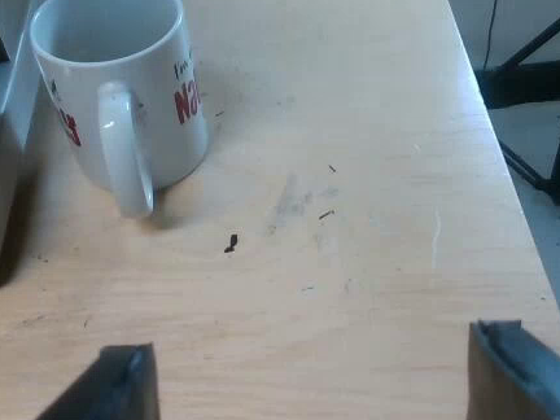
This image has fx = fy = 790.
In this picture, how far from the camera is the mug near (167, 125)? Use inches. 17.3 in.
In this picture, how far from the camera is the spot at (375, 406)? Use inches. 14.3 in.
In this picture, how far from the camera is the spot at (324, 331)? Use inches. 15.5 in.
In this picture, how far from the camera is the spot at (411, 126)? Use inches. 19.2 in.
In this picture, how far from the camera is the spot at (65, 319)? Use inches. 16.2 in.
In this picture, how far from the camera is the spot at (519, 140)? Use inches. 59.0 in.
